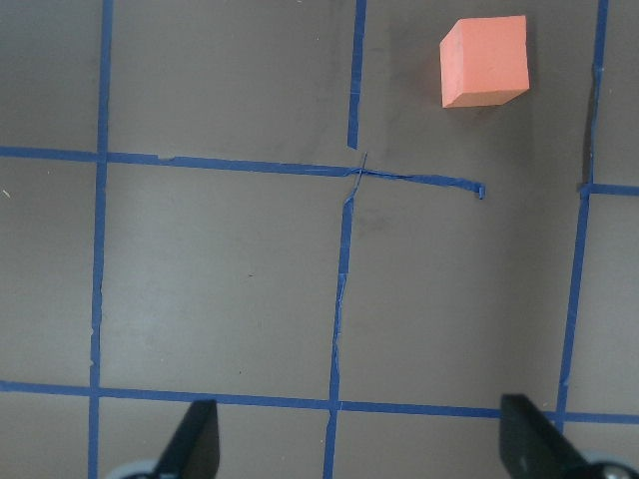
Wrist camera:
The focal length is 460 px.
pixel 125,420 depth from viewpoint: 47.7 cm
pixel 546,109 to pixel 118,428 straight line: 54.1 cm
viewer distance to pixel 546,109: 45.7 cm
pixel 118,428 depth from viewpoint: 47.8 cm
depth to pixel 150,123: 45.1 cm
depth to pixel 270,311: 47.0 cm
